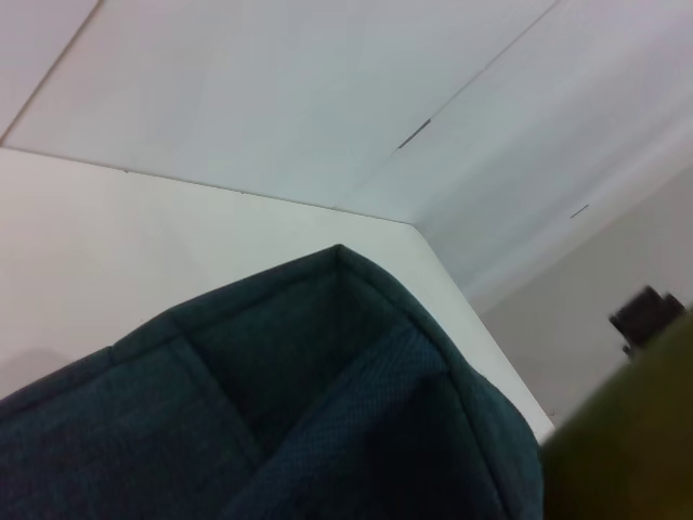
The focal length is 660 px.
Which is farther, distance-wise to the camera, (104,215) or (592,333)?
(592,333)

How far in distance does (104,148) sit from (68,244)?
8.9 centimetres

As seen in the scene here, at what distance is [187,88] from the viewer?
0.451 m

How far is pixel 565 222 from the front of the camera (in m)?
1.386

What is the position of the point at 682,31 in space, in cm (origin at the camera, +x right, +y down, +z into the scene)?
(42.1, -28.4, 81.7)

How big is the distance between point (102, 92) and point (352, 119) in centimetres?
23.9

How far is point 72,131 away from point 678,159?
52.93 inches

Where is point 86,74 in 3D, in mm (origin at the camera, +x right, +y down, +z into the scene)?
(-151, -113, 396)

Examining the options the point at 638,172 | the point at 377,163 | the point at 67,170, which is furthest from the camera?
the point at 638,172

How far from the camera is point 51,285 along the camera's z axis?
377 mm

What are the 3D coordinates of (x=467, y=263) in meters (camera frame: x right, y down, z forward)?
(0.244, 0.001, 1.260)

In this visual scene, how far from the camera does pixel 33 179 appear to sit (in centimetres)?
41.9

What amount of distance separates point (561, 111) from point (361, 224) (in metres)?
0.295

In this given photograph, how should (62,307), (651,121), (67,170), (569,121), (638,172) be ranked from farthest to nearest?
(638,172), (651,121), (569,121), (67,170), (62,307)

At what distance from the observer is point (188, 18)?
1.308 ft

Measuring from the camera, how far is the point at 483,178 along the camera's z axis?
35.26 inches

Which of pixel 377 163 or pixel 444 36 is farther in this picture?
pixel 377 163

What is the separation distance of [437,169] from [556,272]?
1.058 metres

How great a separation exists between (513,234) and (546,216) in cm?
7.0

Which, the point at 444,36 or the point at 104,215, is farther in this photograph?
the point at 444,36

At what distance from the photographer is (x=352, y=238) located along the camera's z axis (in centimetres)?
74.0

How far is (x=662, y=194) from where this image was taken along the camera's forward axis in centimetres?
162.7

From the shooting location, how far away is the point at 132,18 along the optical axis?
14.88 inches
